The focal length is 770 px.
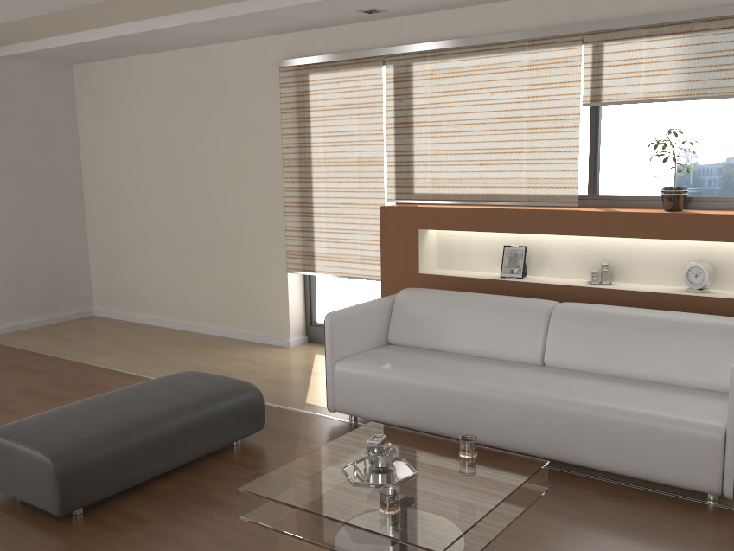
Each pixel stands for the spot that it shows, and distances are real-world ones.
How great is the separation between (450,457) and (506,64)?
110 inches

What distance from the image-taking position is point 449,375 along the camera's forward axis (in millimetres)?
4117

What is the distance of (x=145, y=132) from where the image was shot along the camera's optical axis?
7103mm

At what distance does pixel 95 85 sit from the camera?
24.4 ft

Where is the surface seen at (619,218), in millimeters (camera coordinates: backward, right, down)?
(-4600, 1507, -340)

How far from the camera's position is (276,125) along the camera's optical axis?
6.18 metres

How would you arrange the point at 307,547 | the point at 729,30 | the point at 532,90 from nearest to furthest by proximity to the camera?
the point at 307,547 < the point at 729,30 < the point at 532,90

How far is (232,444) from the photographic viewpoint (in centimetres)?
421

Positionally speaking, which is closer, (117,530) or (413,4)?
(117,530)

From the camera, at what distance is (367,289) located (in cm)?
619

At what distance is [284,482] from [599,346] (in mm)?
1999

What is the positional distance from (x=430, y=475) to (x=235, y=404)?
140 centimetres

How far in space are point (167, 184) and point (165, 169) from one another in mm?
141

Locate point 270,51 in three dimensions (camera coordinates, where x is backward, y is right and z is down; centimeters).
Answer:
(-611, -77, -177)

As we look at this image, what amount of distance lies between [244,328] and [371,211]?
175cm

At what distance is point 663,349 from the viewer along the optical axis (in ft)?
13.0

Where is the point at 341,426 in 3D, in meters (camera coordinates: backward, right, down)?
(-4.49, -0.15, 0.88)

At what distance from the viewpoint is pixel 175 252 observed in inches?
279

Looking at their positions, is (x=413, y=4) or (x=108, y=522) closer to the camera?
(x=108, y=522)

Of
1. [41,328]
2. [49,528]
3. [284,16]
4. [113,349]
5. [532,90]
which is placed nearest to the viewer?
[49,528]

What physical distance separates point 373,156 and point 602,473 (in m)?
2.87

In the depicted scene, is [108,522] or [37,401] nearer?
[108,522]

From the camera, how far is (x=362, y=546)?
2618mm
